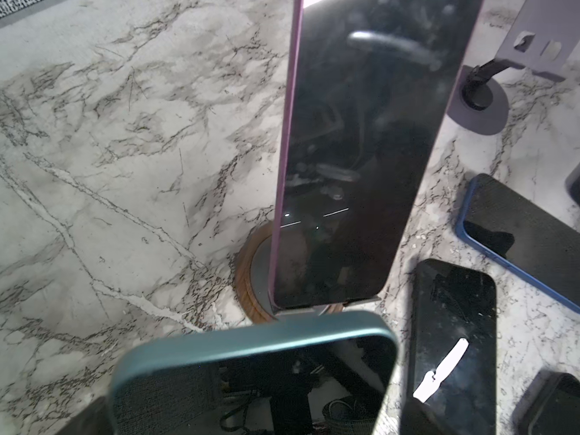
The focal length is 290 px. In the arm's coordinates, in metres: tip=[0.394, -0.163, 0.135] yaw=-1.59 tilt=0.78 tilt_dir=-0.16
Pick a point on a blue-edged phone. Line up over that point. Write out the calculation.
Blue-edged phone: at (244, 411)
Spot straight below the gripper: (252, 409)
Gap right in the picture ≈ -0.006 m
Gap up in the picture ≈ 0.005 m
Picture right, in the arm's axes = (cos(yaw), sin(yaw)) = (cos(-1.59), sin(-1.59)) = (-0.019, -1.000)
Picture up, in the arm's axes = (-sin(yaw), cos(yaw)) = (1.000, -0.019)
Move = gap right * picture right + gap up * picture up = -0.006 * (-0.019, -1.000) + 0.005 * (1.000, -0.019) = (0.005, 0.006) m
Target = tip + move = (0.394, -0.163) + (0.005, 0.006) = (0.399, -0.157) m
Distance to move = sqrt(0.005^2 + 0.006^2) = 0.008 m
Lined up before the move (within 0.02 m)? 0.008 < 0.02, so yes
